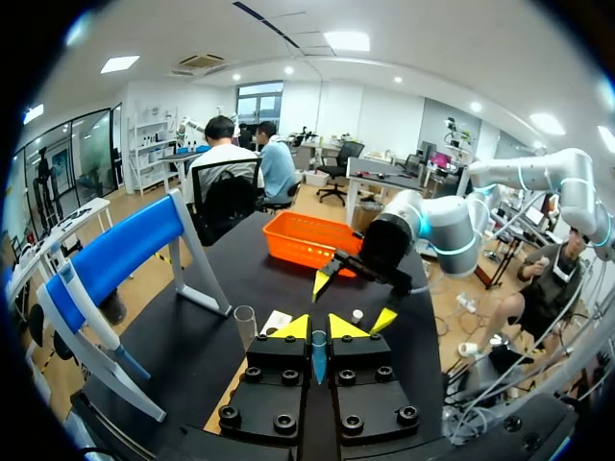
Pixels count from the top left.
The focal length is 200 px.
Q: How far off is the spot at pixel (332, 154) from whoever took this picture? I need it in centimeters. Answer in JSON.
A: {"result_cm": 374.6}
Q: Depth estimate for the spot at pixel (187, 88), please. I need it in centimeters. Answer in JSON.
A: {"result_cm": 312.5}
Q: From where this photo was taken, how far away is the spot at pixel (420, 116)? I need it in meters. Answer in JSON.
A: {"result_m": 3.905}
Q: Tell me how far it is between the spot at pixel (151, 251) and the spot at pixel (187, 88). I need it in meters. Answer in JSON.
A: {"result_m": 5.512}
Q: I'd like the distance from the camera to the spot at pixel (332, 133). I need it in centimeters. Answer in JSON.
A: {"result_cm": 457.2}
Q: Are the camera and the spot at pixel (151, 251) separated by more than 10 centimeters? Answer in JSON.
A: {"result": true}
